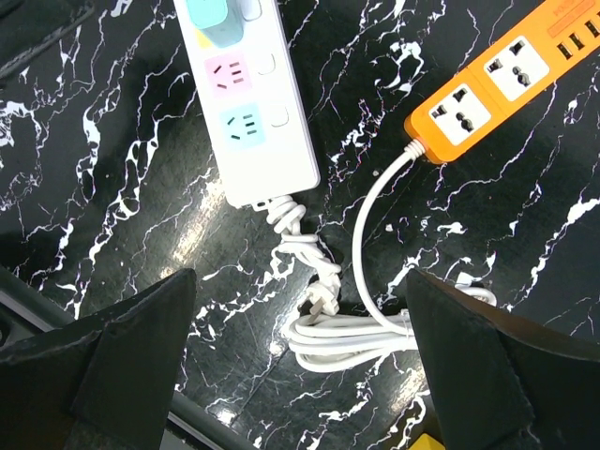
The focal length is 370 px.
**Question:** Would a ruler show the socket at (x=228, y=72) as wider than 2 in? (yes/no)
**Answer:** No

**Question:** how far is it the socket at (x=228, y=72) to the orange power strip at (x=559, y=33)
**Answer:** 9.5 in

